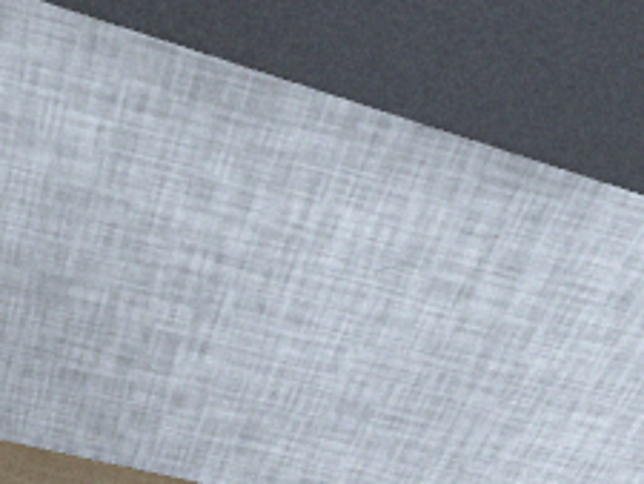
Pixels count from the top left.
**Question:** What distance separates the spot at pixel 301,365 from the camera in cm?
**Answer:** The photo places the spot at pixel 301,365 at a depth of 34.9 centimetres.

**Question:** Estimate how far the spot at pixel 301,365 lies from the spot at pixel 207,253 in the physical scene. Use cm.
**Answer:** The Euclidean distance from the spot at pixel 207,253 to the spot at pixel 301,365 measures 4.1 centimetres.

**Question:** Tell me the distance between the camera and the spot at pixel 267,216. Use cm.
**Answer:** The spot at pixel 267,216 lies at roughly 31.8 centimetres from the camera.

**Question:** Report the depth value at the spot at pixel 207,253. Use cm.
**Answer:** The camera sees the spot at pixel 207,253 at a depth of 32.6 centimetres.

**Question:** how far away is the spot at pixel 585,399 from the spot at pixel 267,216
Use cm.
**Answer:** The vector from the spot at pixel 267,216 to the spot at pixel 585,399 has a length of 9.5 centimetres.

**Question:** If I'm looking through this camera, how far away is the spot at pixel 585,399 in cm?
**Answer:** The distance from the camera to the spot at pixel 585,399 is 35.2 centimetres.

